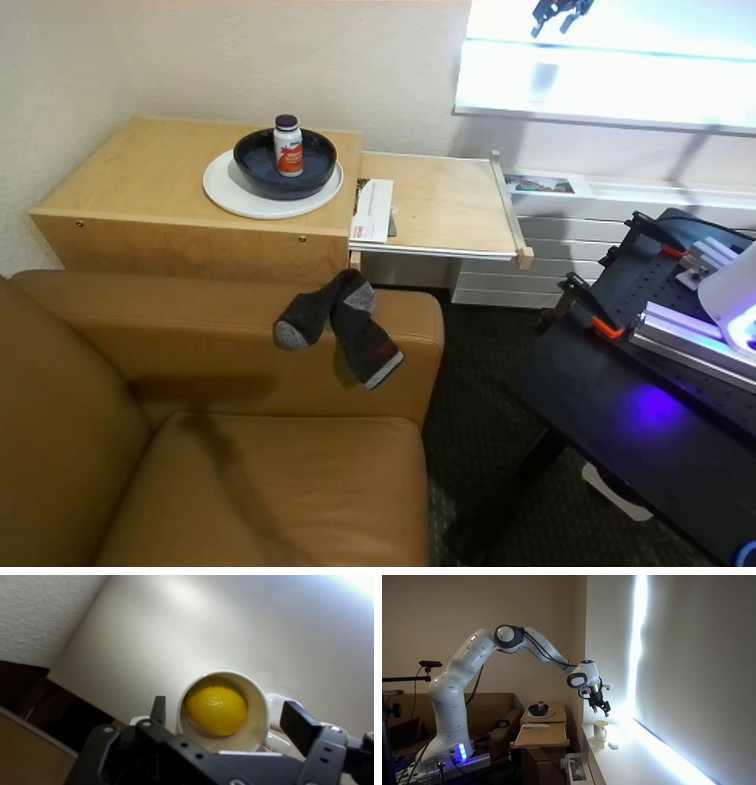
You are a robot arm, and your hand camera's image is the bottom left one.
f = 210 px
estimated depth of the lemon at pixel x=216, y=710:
22.6 centimeters
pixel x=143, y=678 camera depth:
29.9 centimeters
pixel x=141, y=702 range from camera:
29.8 centimeters
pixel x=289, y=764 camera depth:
9.1 centimeters
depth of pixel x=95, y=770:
8.0 centimeters
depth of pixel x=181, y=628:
30.3 centimeters
